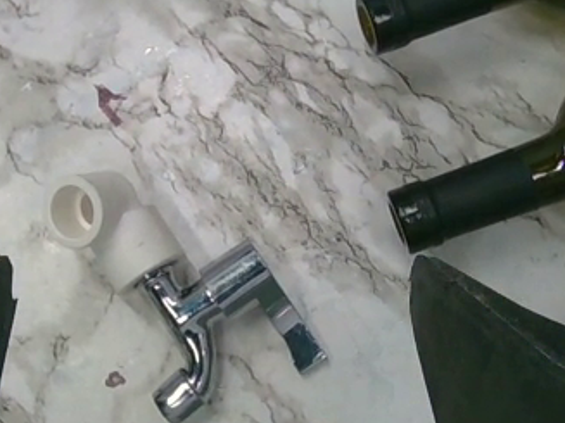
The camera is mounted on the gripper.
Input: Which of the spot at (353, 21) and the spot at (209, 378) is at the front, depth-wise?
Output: The spot at (209, 378).
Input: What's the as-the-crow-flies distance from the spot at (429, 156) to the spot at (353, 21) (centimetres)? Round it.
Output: 9 cm.
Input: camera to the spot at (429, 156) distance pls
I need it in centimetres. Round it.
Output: 34 cm.
